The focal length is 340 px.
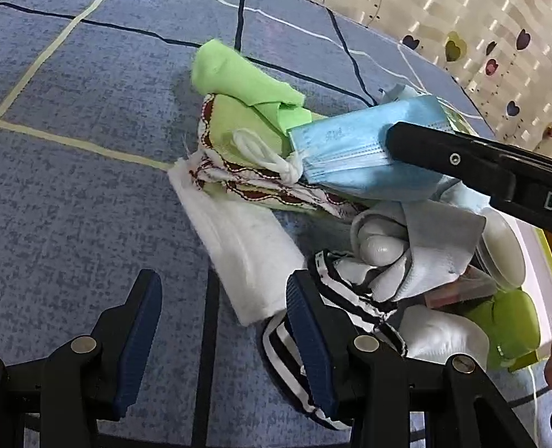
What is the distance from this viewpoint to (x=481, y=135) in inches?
19.78

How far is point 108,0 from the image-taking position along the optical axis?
10.99 inches

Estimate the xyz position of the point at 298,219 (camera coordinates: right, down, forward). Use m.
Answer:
(0.015, -0.003, 0.223)

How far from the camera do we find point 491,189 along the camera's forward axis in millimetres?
108

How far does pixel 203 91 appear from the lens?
0.621 ft

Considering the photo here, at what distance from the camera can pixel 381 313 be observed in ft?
0.556

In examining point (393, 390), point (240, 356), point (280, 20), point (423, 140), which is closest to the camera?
point (393, 390)

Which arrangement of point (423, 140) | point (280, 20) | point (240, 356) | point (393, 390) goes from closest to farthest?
point (393, 390)
point (423, 140)
point (240, 356)
point (280, 20)

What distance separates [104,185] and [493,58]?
954mm

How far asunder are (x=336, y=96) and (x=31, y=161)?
0.293 metres

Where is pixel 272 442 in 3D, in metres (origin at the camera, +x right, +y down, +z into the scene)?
(0.003, 0.108, 0.143)

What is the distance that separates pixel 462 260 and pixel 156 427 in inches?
6.62

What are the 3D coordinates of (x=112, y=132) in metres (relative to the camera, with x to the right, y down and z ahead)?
(-0.104, -0.059, 0.195)

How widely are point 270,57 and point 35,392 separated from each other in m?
0.350

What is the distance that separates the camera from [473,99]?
0.816m

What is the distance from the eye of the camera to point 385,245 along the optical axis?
0.541ft

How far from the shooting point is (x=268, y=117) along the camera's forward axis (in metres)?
0.166

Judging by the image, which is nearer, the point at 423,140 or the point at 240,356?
the point at 423,140

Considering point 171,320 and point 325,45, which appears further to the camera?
point 325,45

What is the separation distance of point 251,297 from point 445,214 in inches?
4.54

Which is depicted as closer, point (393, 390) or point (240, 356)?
point (393, 390)

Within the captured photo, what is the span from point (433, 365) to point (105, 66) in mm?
281

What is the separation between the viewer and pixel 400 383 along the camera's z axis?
7.1cm
